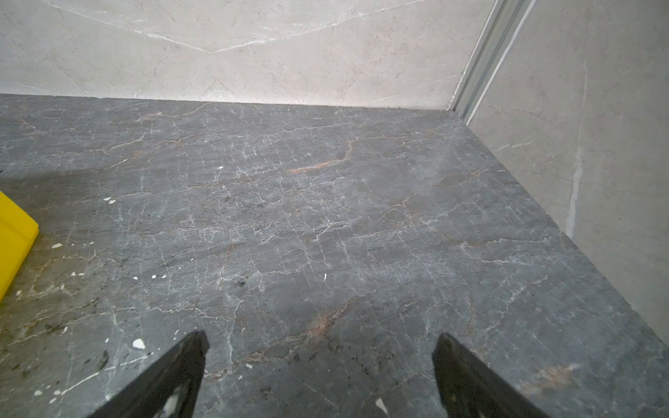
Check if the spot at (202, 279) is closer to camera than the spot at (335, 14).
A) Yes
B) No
A
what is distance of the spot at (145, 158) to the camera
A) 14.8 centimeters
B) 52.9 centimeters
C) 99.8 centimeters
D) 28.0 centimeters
D
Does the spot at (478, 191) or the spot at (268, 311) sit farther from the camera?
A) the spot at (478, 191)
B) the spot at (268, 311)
A
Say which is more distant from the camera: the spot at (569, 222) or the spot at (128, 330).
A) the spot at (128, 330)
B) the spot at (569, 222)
B
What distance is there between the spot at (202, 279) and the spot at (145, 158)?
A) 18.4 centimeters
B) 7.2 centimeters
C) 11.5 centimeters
A
